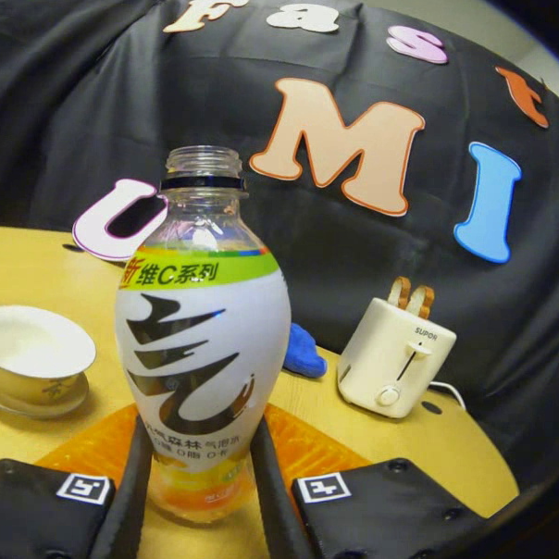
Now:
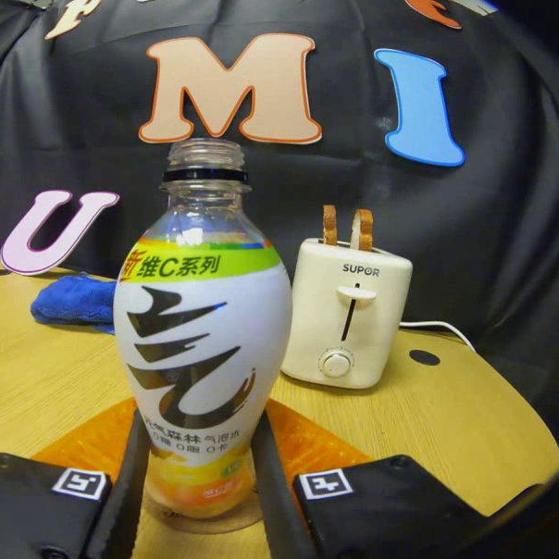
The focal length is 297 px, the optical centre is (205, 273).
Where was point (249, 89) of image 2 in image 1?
[359, 152]
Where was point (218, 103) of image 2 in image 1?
[330, 157]
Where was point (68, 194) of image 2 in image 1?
[151, 190]
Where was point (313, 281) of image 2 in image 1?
[388, 333]
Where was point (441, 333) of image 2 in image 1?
[445, 394]
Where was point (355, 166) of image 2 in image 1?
[423, 244]
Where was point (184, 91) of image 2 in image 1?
[302, 134]
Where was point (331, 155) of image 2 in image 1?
[408, 230]
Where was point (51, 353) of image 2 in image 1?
hidden
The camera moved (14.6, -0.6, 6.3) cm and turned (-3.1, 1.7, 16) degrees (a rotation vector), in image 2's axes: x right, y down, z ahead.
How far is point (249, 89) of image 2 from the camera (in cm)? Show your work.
In image 1: (359, 152)
Lens distortion: too large to triangulate
Depth by eye ≈ 49.7 cm
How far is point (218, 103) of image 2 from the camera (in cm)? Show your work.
In image 1: (330, 157)
Lens distortion: too large to triangulate
Depth by eye ≈ 52.6 cm
